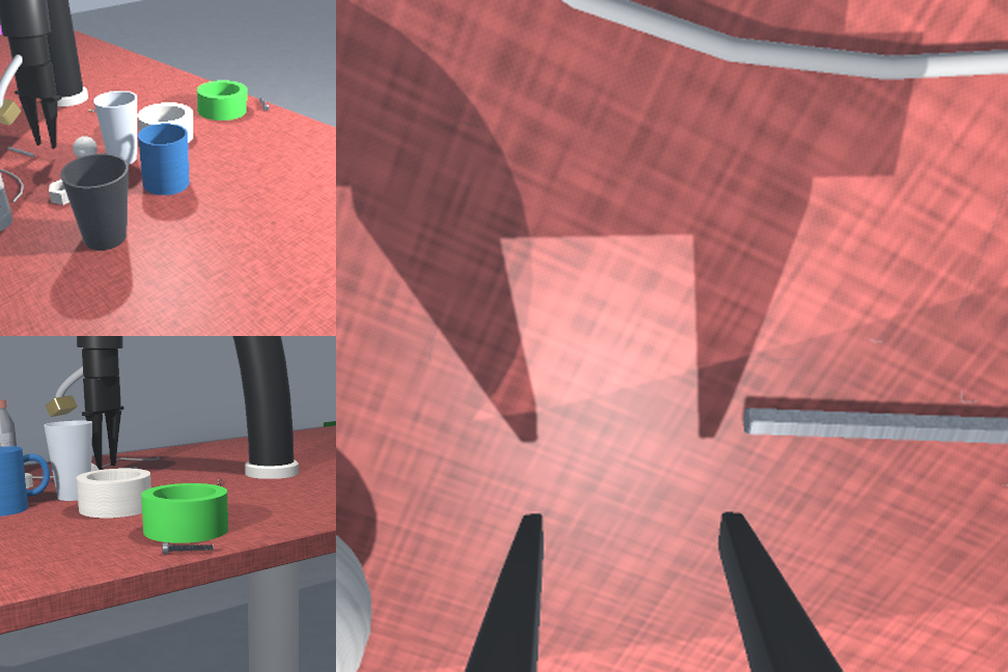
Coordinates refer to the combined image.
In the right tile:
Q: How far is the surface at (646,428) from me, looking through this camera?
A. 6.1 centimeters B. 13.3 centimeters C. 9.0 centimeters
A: B
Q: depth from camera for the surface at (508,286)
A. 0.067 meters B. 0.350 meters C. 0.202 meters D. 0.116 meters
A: D
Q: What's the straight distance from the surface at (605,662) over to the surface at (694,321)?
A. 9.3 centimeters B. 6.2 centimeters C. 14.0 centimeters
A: A
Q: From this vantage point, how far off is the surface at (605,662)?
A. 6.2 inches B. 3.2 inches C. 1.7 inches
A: A
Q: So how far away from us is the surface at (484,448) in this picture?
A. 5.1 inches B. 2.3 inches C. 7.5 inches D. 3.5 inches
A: A
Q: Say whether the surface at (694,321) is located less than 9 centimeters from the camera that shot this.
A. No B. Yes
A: A
